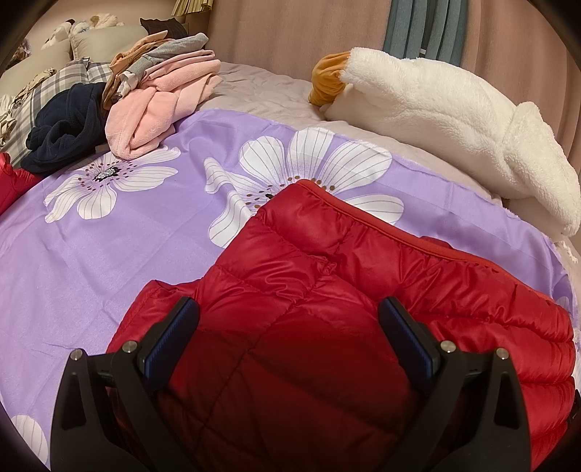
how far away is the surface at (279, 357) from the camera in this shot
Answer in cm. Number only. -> 9.0
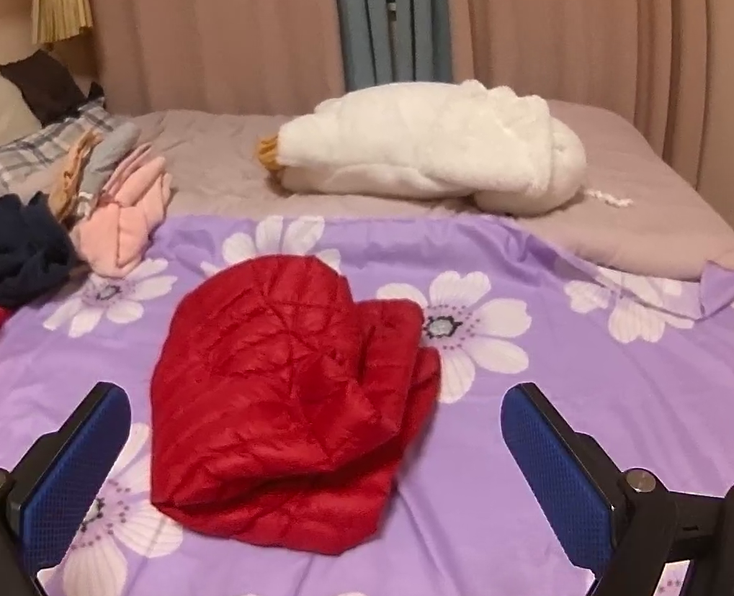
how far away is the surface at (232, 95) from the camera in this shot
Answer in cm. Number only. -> 141.5
